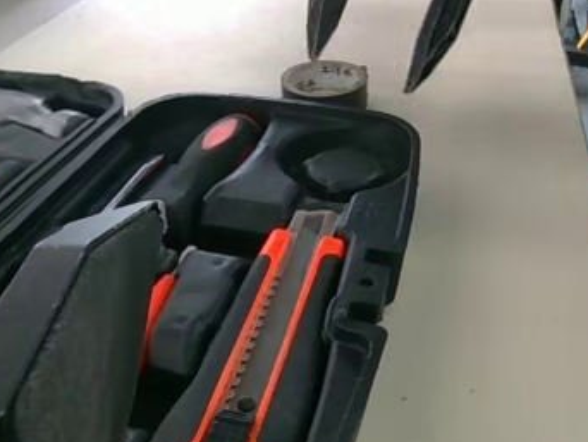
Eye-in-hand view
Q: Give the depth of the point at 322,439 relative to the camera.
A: About 0.178 meters.
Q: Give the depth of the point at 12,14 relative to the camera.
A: About 0.549 meters.
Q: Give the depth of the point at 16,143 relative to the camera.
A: About 0.316 meters.
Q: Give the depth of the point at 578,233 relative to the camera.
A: About 0.281 meters.
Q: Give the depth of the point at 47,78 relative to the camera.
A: About 0.364 meters.
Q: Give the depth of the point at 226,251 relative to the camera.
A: About 0.267 meters.
